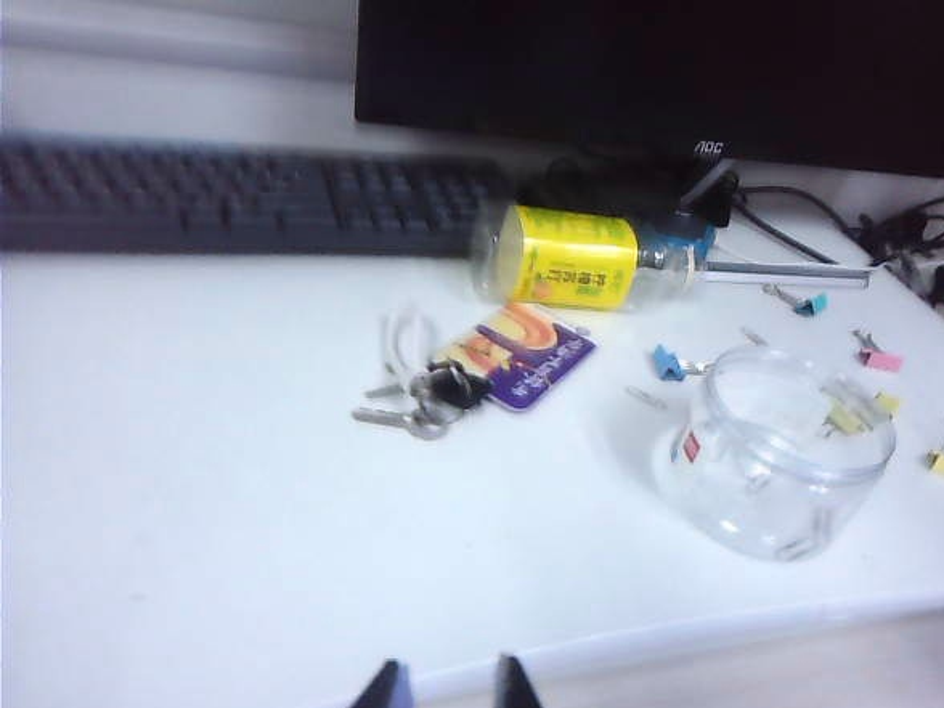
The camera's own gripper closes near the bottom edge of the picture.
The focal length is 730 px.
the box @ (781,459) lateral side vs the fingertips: right
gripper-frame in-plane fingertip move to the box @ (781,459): right: 5.0in, down: 4.7in
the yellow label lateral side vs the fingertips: right
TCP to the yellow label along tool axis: 16.0in
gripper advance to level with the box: 8.8in
